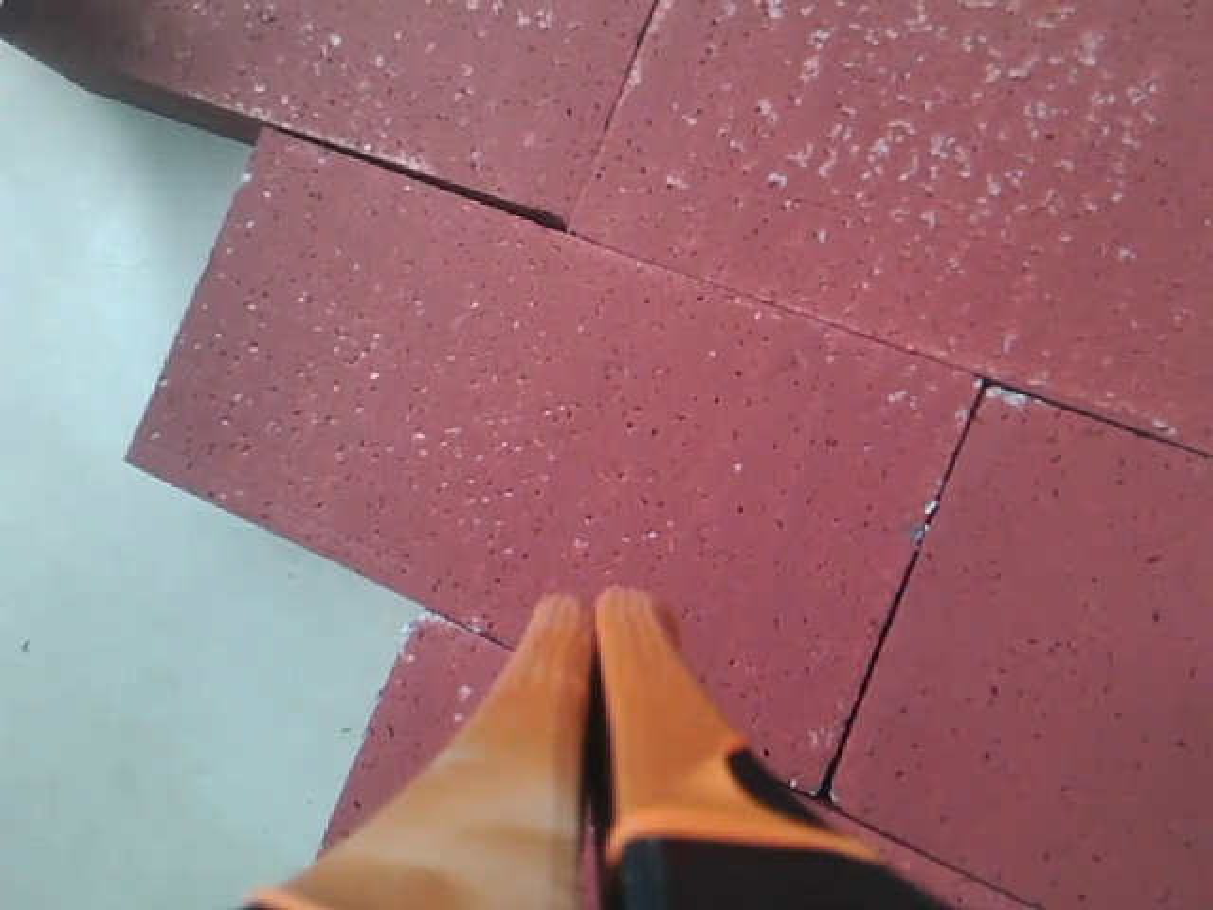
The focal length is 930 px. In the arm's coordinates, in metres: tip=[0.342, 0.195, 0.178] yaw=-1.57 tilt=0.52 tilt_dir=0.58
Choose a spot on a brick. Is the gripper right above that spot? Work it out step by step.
Brick: pixel (1030, 744)
Spot straight below the gripper: (744, 569)
Error right in the picture ≈ 0.072 m
Error up in the picture ≈ -0.040 m
Picture right, in the arm's axes = (cos(yaw), sin(yaw)) = (cos(-1.57), sin(-1.57)) = (0.001, -1.000)
Picture up, in the arm's axes = (-sin(yaw), cos(yaw)) = (1.000, 0.001)
Move = error right × picture right + error up × picture up = 0.072 × (0.001, -1.000) + (-0.040) × (1.000, 0.001) = (-0.040, -0.072) m
Goal = tip + move = (0.342, 0.195) + (-0.040, -0.072) = (0.302, 0.123) m
Distance to move = √((-0.040)² + (-0.072)²) = 0.082 m
Lined up (within 0.02 m)? 0.082 ≥ 0.02, so no
